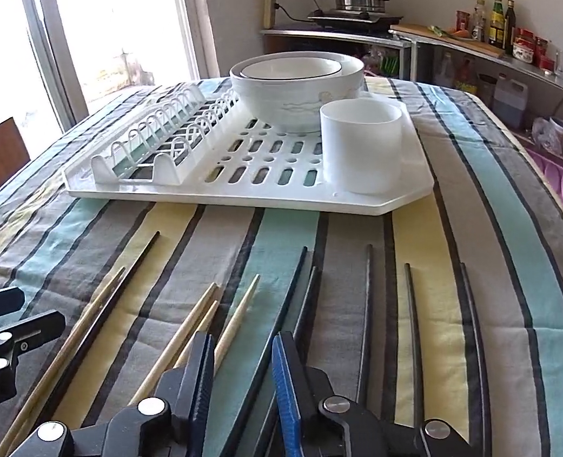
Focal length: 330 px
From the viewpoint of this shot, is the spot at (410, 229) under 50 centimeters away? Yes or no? yes
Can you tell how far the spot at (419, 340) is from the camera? approximately 17.6 centimeters
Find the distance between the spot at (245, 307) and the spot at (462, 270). approximately 15.4 centimeters
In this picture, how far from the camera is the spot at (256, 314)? approximately 19.6 centimeters
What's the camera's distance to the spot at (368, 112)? approximately 27.7 centimeters
